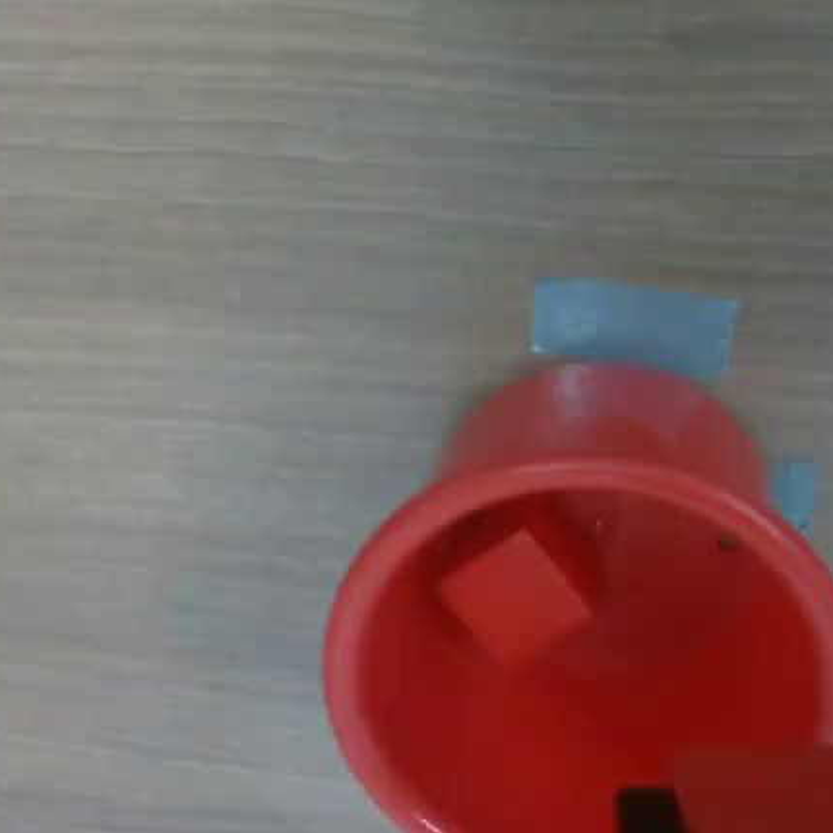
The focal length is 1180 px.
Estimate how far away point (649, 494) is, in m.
0.192
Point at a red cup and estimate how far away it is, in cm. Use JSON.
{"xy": [717, 640], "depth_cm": 26.7}
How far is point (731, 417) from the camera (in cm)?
26.0
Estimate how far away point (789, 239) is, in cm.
24.6
